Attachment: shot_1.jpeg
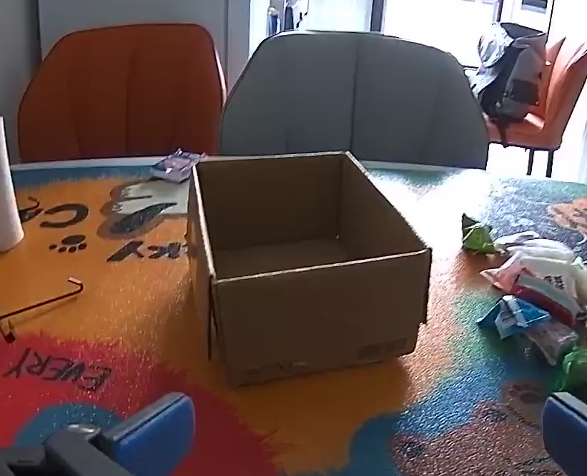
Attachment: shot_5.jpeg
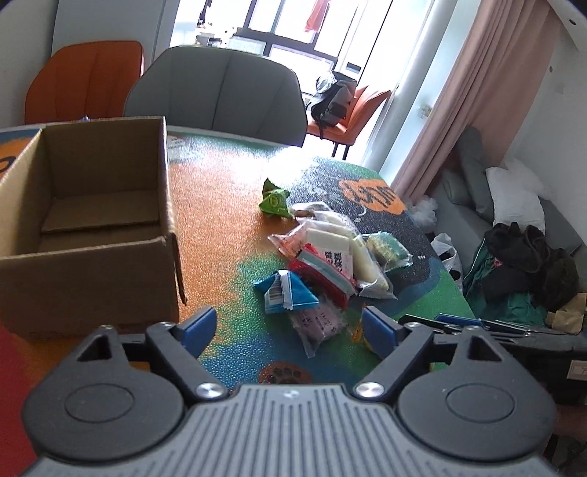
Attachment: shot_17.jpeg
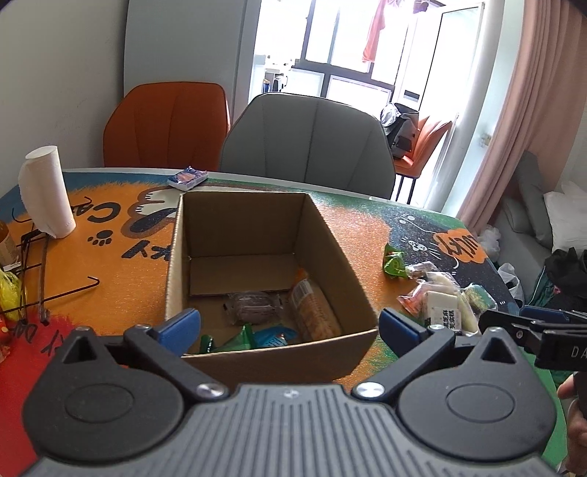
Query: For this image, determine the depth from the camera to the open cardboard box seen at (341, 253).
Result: 25.3 cm.
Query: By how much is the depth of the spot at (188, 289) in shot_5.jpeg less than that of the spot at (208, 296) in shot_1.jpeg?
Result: 11.3 cm.
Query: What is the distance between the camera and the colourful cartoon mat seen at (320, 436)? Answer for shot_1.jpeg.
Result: 35.0 cm.
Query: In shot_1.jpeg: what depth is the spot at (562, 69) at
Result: 194.9 cm.
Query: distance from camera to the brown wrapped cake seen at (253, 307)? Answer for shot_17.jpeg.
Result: 27.8 cm.
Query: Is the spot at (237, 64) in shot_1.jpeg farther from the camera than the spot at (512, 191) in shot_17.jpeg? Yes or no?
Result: No.
